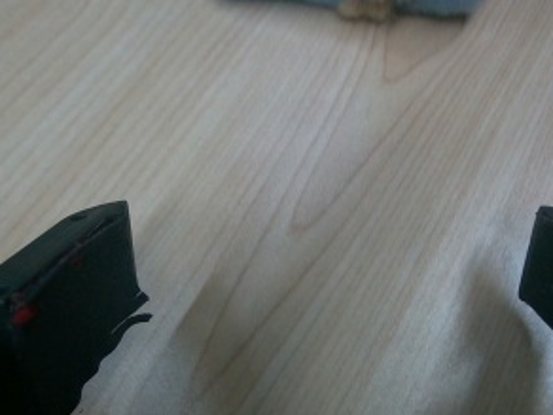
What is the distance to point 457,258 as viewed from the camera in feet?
0.34

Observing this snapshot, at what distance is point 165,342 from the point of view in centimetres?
10.5

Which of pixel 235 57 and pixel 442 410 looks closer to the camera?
pixel 442 410

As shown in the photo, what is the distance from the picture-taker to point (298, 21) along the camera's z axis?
14.8 cm

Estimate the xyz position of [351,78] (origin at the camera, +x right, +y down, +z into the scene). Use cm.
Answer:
(2.5, -4.2, 13.3)

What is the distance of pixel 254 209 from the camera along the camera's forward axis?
11.7 cm

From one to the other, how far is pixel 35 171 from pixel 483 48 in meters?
0.15

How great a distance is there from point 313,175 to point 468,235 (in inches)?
1.77

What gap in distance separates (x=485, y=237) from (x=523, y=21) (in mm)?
81

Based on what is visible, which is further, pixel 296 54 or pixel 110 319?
pixel 296 54

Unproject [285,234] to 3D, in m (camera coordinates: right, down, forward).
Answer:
(0.002, 0.007, 0.113)

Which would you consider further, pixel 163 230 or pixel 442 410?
pixel 163 230

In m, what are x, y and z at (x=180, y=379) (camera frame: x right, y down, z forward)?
(-0.023, 0.042, 0.101)

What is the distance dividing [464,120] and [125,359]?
11.5cm

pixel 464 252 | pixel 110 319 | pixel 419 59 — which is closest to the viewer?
pixel 110 319

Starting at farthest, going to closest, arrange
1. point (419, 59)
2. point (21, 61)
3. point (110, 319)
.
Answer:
point (21, 61), point (419, 59), point (110, 319)

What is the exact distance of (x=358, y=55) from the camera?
137 millimetres

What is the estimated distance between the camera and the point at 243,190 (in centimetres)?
12.1

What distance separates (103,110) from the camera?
143 mm

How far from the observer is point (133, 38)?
157mm

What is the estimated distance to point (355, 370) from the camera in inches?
3.75

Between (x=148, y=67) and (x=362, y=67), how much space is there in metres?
0.08
